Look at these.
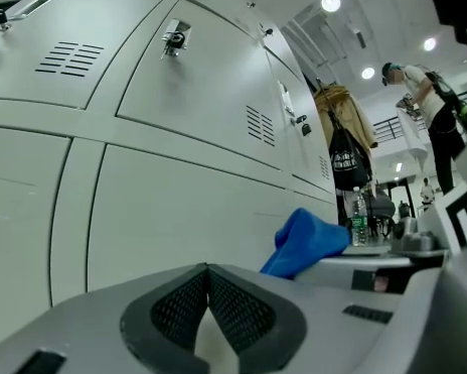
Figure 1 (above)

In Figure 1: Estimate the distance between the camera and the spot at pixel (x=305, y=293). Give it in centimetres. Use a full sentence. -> The spot at pixel (x=305, y=293) appears at a camera distance of 6.9 cm.
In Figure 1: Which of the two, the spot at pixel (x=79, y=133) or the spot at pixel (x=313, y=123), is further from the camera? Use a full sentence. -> Of the spot at pixel (x=79, y=133) and the spot at pixel (x=313, y=123), the more distant from the viewpoint is the spot at pixel (x=313, y=123).
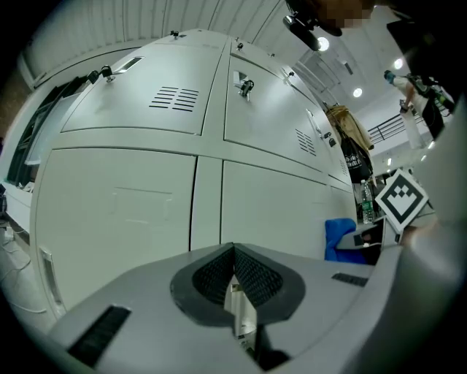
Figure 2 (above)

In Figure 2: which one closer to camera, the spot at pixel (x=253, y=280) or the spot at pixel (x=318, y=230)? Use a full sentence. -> In the comparison between the spot at pixel (x=253, y=280) and the spot at pixel (x=318, y=230), the closer to the camera is the spot at pixel (x=253, y=280).
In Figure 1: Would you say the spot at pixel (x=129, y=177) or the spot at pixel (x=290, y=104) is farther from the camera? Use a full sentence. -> Seen from the camera, of the spot at pixel (x=129, y=177) and the spot at pixel (x=290, y=104) the further one is the spot at pixel (x=290, y=104).
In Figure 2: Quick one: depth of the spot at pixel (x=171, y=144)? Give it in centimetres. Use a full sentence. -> The spot at pixel (x=171, y=144) lies at roughly 11.4 cm from the camera.
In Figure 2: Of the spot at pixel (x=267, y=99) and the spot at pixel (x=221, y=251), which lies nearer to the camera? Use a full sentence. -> Looking at the spot at pixel (x=267, y=99) and the spot at pixel (x=221, y=251), the camera sits closer to the spot at pixel (x=221, y=251).
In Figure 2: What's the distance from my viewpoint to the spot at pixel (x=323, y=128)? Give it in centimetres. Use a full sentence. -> From the lens, the spot at pixel (x=323, y=128) is about 34.8 cm away.
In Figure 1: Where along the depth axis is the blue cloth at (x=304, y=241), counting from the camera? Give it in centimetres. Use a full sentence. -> The blue cloth at (x=304, y=241) lies at roughly 11.6 cm from the camera.
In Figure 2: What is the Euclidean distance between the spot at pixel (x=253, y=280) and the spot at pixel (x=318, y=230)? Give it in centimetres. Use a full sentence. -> The distance separating the spot at pixel (x=253, y=280) and the spot at pixel (x=318, y=230) is roughly 18.4 cm.
